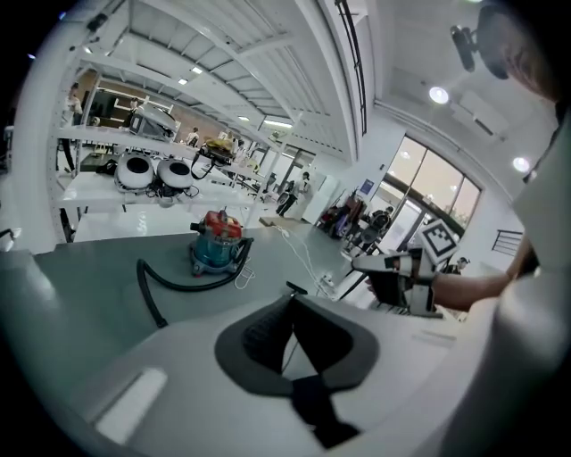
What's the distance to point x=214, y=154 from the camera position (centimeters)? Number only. 100.1
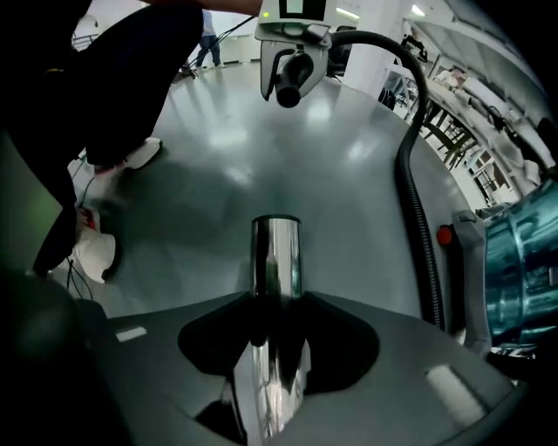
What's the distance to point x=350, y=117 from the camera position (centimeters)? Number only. 37.8
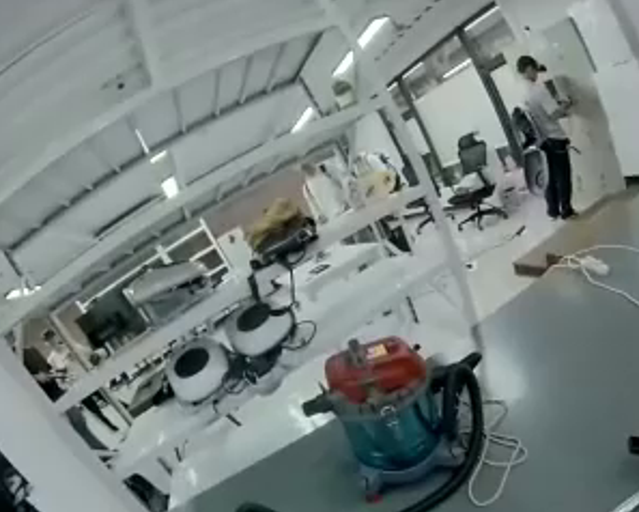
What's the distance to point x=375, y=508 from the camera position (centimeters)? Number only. 83.9
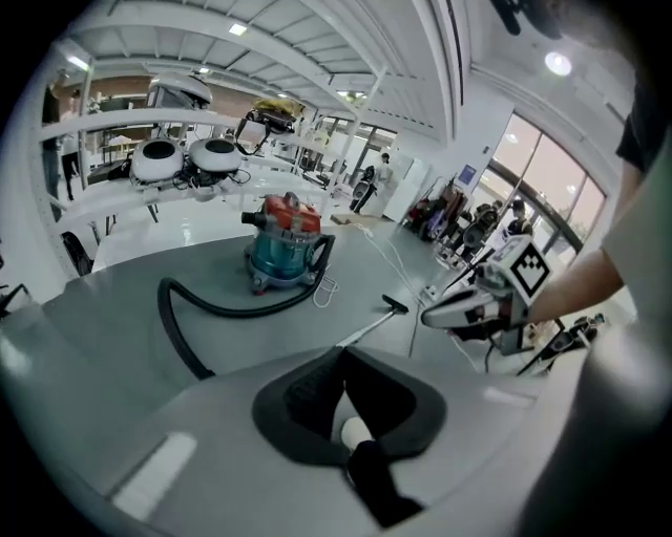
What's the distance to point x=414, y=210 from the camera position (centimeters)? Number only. 371.1
